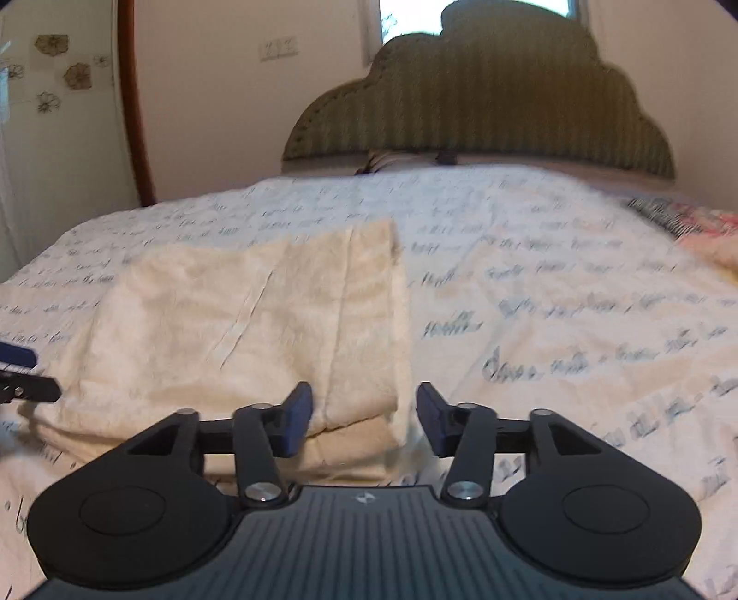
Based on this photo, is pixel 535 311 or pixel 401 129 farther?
pixel 401 129

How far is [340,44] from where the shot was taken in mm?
1153

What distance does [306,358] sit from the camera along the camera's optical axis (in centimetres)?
16.3

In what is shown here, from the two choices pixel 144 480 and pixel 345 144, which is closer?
pixel 144 480

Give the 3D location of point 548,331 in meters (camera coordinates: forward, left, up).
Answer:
(0.228, -0.133, -0.014)

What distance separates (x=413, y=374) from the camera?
0.667 ft

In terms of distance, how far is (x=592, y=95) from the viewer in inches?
45.64

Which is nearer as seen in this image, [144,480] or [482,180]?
[144,480]

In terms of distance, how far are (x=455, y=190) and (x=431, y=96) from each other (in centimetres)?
96.9

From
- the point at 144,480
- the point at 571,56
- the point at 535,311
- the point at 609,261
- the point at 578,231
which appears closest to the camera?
the point at 144,480

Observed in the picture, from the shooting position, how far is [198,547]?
3.9cm

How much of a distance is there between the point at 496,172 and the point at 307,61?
106.9 centimetres

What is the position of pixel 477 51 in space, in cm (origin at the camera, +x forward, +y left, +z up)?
(110.5, -47.0, 111.2)

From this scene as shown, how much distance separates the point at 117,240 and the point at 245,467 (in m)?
0.67

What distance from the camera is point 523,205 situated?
482 mm

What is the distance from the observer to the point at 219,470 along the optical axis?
4.74 inches

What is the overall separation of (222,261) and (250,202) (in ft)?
1.24

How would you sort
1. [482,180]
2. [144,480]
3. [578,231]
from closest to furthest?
[144,480] < [578,231] < [482,180]

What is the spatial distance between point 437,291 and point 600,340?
0.14 m

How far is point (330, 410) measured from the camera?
0.13m

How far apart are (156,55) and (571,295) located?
1906mm

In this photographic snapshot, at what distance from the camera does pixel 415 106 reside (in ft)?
4.12

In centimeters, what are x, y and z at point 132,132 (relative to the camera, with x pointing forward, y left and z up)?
(123.9, 116.8, 89.1)
